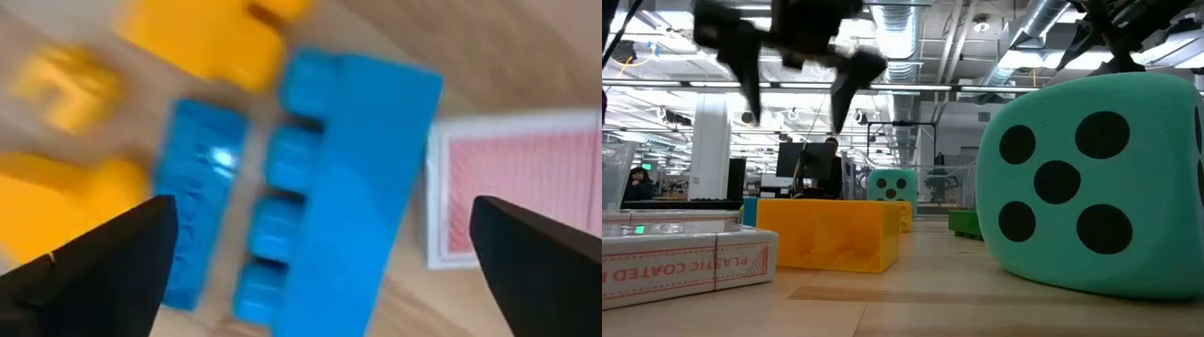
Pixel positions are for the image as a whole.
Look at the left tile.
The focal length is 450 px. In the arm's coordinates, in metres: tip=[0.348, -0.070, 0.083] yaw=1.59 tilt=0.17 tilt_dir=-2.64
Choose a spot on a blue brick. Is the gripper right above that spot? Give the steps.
Blue brick: pixel (337, 198)
Going straight down, the gripper lands at: (329, 154)
Error right in the image ≈ 0.004 m
Error up in the image ≈ -0.018 m
Image right, in the arm's axes = (cos(yaw), sin(yaw)) = (cos(1.59), sin(1.59)) = (-0.019, 1.000)
Image up, in the arm's axes = (-sin(yaw), cos(yaw)) = (-1.000, -0.019)
Move = error right × image right + error up × image up = 0.004 × (-0.019, 1.000) + (-0.018) × (-1.000, -0.019) = (0.018, 0.004) m
Target = tip + move = (0.348, -0.070) + (0.018, 0.004) = (0.366, -0.066) m
Distance to move = √(0.018² + 0.004²) = 0.018 m
Lined up (within 0.02 m)? 0.018 < 0.02, so yes
